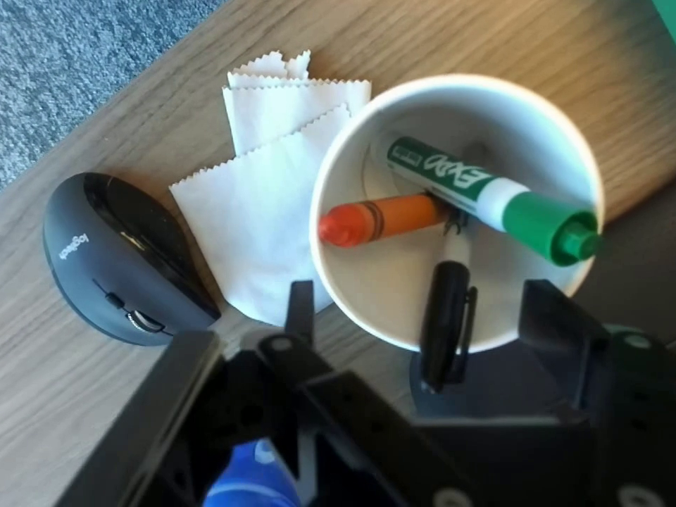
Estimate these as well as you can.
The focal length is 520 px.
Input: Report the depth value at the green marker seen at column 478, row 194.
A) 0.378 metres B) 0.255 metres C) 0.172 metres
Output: C
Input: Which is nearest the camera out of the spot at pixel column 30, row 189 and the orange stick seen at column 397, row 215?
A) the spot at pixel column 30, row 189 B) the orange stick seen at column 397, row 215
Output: B
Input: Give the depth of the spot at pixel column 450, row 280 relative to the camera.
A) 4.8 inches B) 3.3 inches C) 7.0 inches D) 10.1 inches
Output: C
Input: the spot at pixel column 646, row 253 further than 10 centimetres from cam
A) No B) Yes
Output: B
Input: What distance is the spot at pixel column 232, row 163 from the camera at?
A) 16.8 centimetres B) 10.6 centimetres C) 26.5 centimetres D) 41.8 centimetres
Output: C
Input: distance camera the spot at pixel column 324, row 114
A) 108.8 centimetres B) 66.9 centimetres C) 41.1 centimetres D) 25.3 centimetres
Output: D
